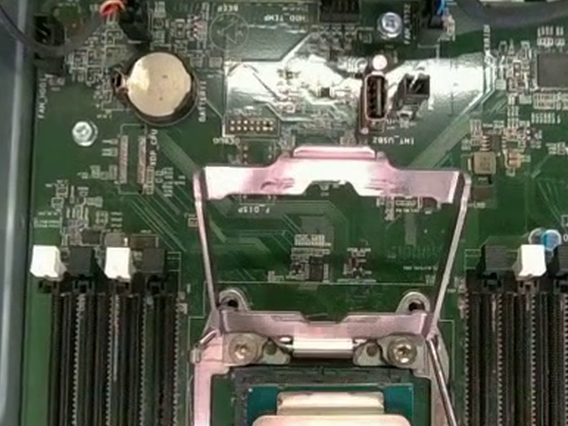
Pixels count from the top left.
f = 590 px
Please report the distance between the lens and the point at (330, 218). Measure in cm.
17.8
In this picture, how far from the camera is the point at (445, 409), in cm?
17.0
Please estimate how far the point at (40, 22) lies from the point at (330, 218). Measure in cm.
10.6
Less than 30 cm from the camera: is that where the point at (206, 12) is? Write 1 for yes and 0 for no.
1
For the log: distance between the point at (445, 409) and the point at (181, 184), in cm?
10.4
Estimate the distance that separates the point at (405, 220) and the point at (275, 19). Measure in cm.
7.5
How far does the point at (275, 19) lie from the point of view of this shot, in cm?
18.5
